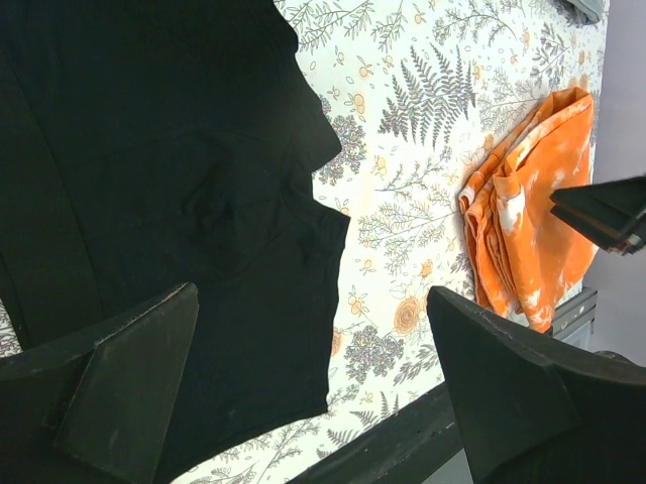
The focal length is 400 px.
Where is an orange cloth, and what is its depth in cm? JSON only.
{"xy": [528, 257], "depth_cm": 44.8}
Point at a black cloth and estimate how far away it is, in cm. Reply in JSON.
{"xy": [187, 131], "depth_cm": 24.5}
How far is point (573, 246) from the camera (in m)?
0.540
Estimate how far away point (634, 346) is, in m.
0.728
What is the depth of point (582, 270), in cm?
57.8
